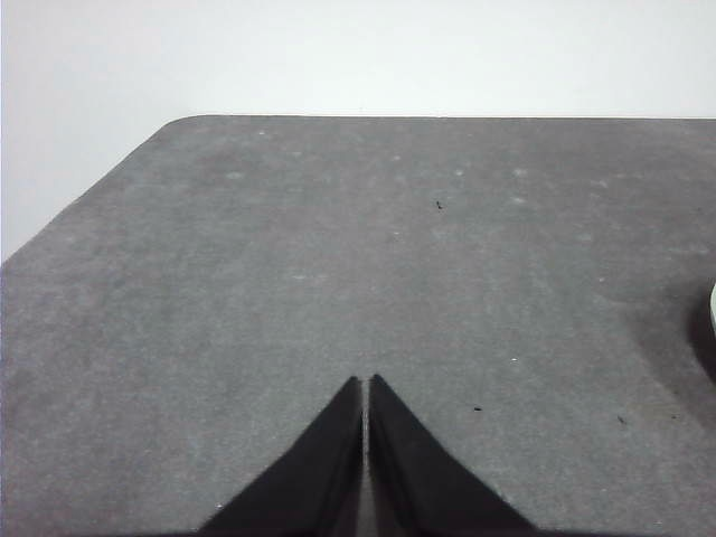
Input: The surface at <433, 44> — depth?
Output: Around 63.7 cm.
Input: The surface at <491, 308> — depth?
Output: Around 33.7 cm.
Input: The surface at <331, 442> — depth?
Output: Around 8.9 cm.
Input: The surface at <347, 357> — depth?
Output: Around 29.7 cm.
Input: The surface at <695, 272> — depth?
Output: Around 37.4 cm.
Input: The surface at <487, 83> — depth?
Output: Around 66.1 cm.
